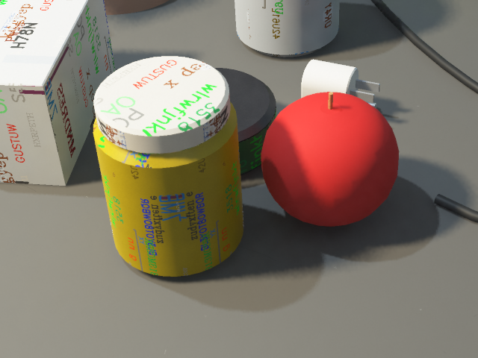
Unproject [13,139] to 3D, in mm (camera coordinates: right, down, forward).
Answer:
(-139, -25, 562)

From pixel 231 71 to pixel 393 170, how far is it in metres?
0.150

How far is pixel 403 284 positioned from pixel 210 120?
0.145 metres

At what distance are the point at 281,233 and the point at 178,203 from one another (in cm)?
8.9

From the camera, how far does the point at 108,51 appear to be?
0.661 m

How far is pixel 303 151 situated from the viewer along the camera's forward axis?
0.498m

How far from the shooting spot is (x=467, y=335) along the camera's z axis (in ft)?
1.560

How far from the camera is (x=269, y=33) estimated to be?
66.6 centimetres

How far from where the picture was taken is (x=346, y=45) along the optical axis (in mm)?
693

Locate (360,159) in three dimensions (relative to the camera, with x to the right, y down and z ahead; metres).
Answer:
(0.066, -0.010, 0.495)

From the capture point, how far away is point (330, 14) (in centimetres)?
67.0

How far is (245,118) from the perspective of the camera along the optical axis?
57.0cm

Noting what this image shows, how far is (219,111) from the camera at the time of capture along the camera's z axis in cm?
46.1

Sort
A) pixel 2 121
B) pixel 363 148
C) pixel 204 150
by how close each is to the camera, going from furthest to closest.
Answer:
pixel 2 121 → pixel 363 148 → pixel 204 150

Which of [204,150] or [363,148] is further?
[363,148]

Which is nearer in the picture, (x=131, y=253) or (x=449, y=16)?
(x=131, y=253)

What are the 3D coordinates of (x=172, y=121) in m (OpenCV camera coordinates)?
(-0.033, -0.028, 0.454)

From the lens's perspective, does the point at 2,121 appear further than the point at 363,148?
Yes

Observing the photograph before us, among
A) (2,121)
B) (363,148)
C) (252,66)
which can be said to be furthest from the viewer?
(252,66)

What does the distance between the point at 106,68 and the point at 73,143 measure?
8.6cm

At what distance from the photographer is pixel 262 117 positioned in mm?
571

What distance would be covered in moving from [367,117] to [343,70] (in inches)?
3.96

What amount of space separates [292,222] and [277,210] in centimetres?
1.4
